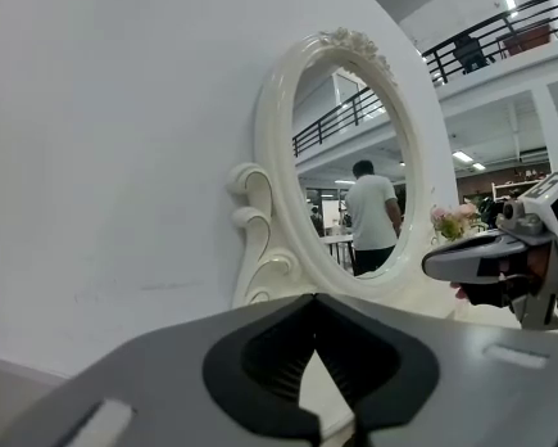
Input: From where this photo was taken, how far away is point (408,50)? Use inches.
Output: 24.4 in or so.
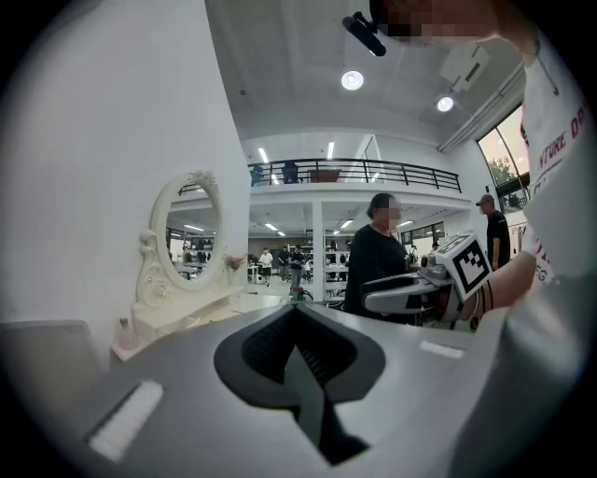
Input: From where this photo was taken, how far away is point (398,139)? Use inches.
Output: 130.8 in or so.
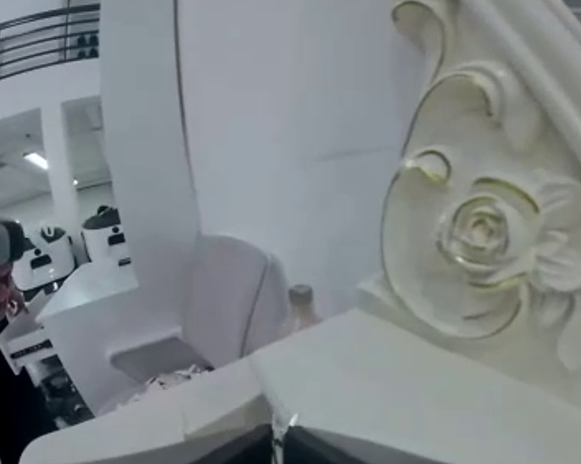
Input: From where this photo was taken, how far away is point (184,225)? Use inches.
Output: 32.3 in or so.
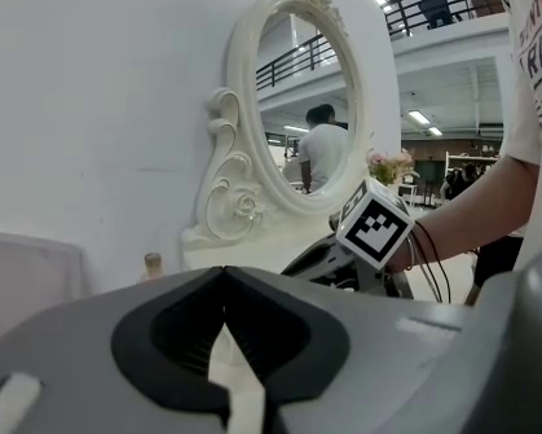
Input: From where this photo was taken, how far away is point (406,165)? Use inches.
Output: 27.2 in or so.
